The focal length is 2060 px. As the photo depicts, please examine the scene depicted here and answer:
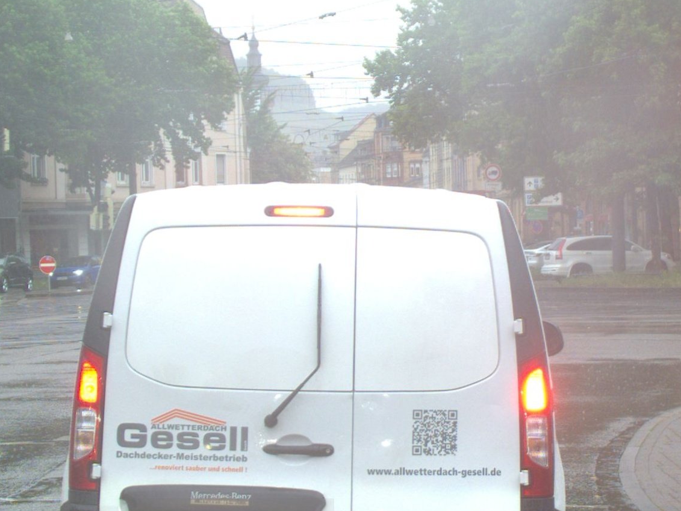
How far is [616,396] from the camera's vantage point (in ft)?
22.2

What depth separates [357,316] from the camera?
6848 millimetres

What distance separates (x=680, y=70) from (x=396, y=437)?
55.6 meters

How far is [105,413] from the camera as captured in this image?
6.92 meters

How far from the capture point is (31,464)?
689cm

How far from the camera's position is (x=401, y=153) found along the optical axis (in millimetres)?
6931

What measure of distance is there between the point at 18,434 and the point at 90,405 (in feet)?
0.88

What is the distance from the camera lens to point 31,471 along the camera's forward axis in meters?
6.87

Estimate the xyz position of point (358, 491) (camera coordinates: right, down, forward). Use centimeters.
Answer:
(6, 78, 682)

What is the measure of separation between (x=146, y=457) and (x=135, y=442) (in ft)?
0.21

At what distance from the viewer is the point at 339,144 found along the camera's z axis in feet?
22.4

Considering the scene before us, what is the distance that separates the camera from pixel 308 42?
6852mm

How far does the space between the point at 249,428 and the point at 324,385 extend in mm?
290

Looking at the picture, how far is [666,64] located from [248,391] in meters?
55.7

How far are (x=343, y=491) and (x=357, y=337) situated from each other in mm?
508

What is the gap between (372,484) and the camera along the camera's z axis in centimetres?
687

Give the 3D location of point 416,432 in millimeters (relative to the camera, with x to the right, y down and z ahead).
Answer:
(253, 585, 6830)

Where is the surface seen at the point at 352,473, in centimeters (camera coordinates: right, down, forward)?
(4, 72, 682)
